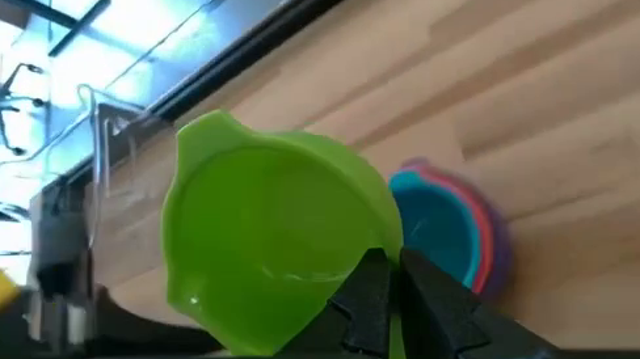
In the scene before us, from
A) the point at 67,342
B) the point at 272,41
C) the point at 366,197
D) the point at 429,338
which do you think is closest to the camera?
the point at 429,338

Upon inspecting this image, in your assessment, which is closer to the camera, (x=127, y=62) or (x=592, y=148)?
(x=592, y=148)

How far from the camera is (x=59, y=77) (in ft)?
9.949

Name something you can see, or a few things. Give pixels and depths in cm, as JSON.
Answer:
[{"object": "green measuring cup", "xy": [270, 240], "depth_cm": 13.5}]

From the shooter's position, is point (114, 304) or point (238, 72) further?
point (238, 72)

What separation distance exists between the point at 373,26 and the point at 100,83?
8.808ft

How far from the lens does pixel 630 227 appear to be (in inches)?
8.62

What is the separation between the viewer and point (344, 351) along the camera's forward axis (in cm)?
5.8

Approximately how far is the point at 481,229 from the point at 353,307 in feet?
0.513

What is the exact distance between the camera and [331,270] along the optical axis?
0.428ft

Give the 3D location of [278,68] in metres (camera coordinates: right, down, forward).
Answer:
(-0.039, -0.107, 0.420)

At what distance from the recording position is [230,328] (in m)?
0.126

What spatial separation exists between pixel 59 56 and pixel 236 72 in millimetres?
3218

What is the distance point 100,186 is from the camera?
588mm

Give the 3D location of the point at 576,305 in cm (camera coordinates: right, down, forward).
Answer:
(14.6, 7.2, 22.8)

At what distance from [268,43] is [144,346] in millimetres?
299

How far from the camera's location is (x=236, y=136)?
0.356 feet

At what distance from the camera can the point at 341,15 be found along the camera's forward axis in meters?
0.381
